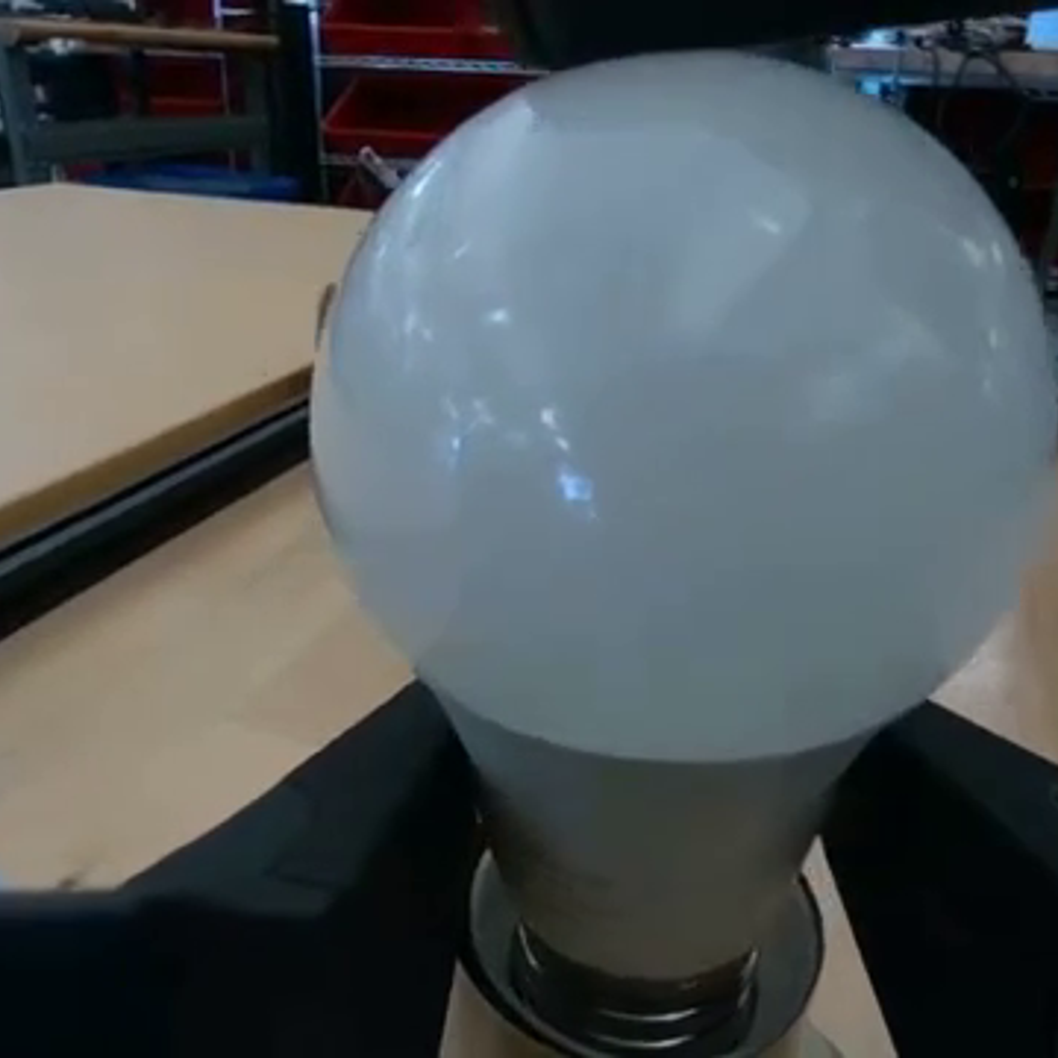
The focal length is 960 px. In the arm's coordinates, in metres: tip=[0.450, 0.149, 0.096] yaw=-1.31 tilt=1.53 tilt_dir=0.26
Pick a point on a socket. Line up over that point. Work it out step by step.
Socket: pixel (636, 985)
Going straight down, the gripper lands: below the picture
Offset right in the picture ~ -0.001 m
Offset up in the picture ~ -0.023 m (as if seen from straight overhead; perspective puts the point's pixel above the landing spot)
Picture right, in the arm's axes = (cos(yaw), sin(yaw)) = (cos(-1.31), sin(-1.31)) = (0.258, -0.966)
Picture up, in the arm's axes = (-sin(yaw), cos(yaw)) = (0.966, 0.258)
Move = offset right * picture right + offset up * picture up = -0.001 * (0.258, -0.966) + (-0.023) * (0.966, 0.258) = (-0.022, -0.005) m
Goal = tip + move = (0.450, 0.149) + (-0.022, -0.005) = (0.428, 0.144) m
Distance to move = sqrt((-0.022)**2 + (-0.005)**2) = 0.023 m
Lined up to begin with (within 0.02 m)? 0.023 >= 0.02, so no
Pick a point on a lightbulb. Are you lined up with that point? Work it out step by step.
Lightbulb: pixel (686, 412)
Going straight down, the gripper lands: below the picture
Offset right in the picture ~ -0.005 m
Offset up in the picture ~ -0.039 m (as if seen from straight overhead; perspective puts the point's pixel above the landing spot)
Picture right, in the arm's axes = (cos(yaw), sin(yaw)) = (cos(-1.31), sin(-1.31)) = (0.258, -0.966)
Picture up, in the arm's axes = (-sin(yaw), cos(yaw)) = (0.966, 0.258)
Move = offset right * picture right + offset up * picture up = -0.005 * (0.258, -0.966) + (-0.039) * (0.966, 0.258) = (-0.039, -0.005) m
Goal = tip + move = (0.450, 0.149) + (-0.039, -0.005) = (0.411, 0.144) m
Distance to move = sqrt((-0.039)**2 + (-0.005)**2) = 0.039 m
Lined up (within 0.02 m)? 0.039 >= 0.02, so no
